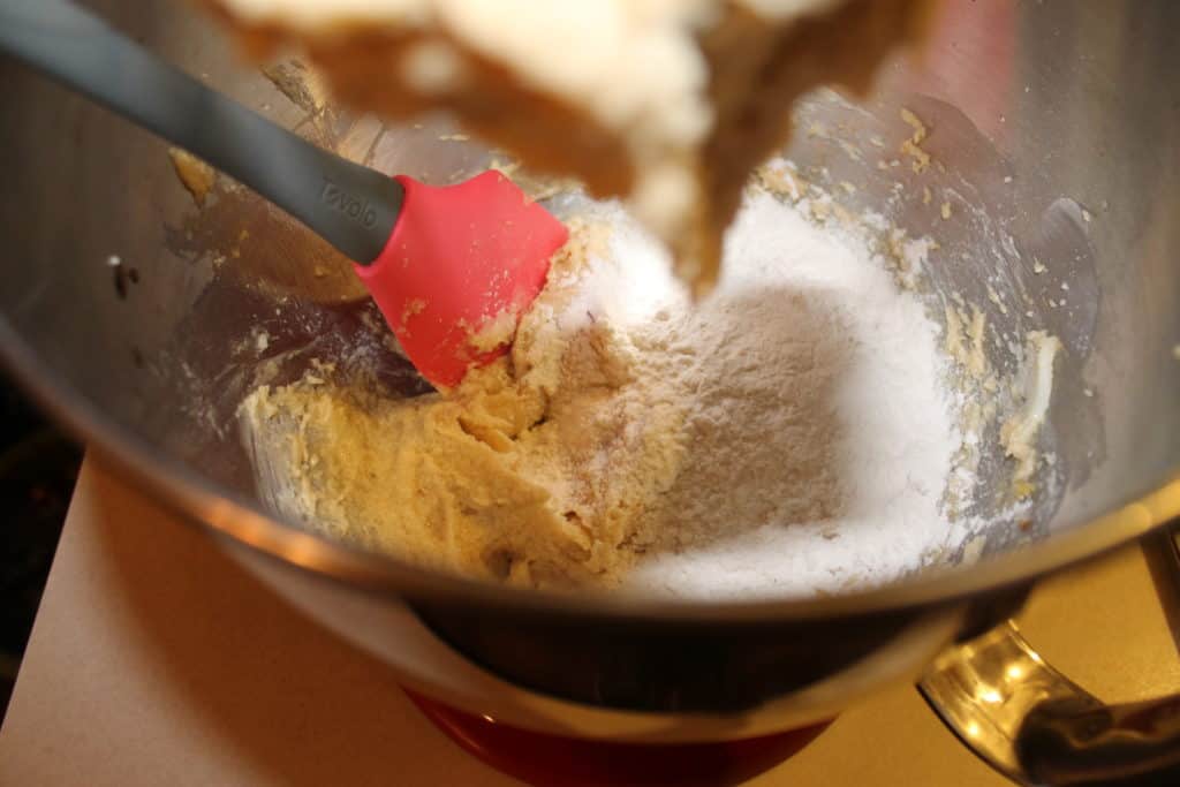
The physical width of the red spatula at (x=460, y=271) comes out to 2.2 in.
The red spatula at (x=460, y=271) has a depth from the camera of 15.2 in.
